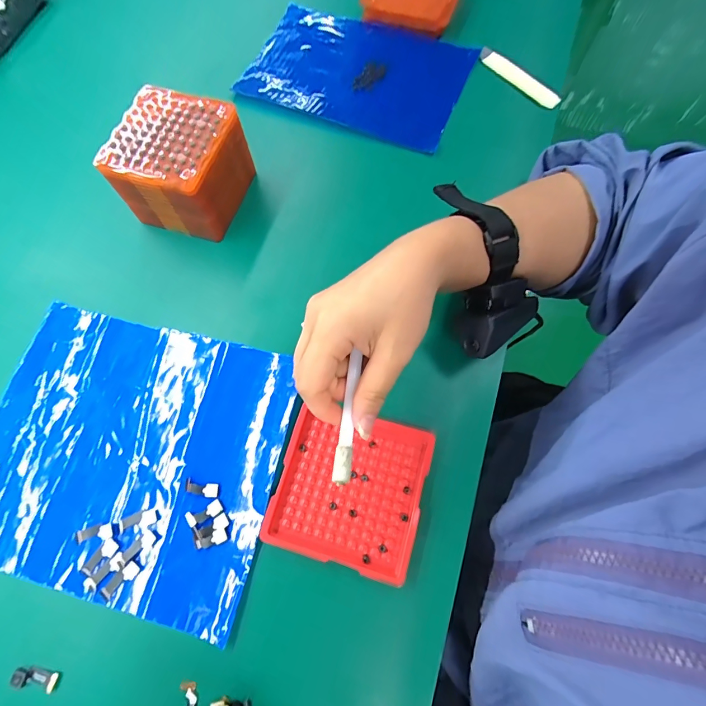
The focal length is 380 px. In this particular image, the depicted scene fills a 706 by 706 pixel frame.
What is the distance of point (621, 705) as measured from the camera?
0.539 ft

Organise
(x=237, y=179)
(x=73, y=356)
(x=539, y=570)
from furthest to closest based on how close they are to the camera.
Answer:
(x=237, y=179) → (x=73, y=356) → (x=539, y=570)

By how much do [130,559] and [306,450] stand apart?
0.139 m

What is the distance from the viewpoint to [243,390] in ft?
0.988

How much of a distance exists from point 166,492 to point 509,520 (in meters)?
0.243

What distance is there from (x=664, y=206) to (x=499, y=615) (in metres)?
0.274

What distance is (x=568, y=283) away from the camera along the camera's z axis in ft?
0.959

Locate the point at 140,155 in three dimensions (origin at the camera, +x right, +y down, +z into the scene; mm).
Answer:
(-164, -152, 294)

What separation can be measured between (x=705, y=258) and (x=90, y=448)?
419mm

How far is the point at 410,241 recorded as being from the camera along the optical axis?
237 millimetres

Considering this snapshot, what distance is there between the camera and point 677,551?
0.184m

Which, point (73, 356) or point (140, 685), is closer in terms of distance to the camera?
point (140, 685)

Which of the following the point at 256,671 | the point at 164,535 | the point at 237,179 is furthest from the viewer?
the point at 237,179

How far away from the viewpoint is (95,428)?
0.293 metres

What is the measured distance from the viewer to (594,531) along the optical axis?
0.205 metres

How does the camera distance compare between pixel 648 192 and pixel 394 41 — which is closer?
pixel 648 192

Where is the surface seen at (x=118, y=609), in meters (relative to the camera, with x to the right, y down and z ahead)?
(-0.157, 0.171, 0.255)

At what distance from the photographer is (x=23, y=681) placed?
0.244 metres

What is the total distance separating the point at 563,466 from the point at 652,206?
0.178 metres

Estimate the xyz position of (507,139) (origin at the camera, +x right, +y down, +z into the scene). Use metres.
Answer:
(0.179, -0.248, 0.443)

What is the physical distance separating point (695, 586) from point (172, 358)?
34.4cm

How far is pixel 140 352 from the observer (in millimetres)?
309

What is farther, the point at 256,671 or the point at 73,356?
the point at 73,356
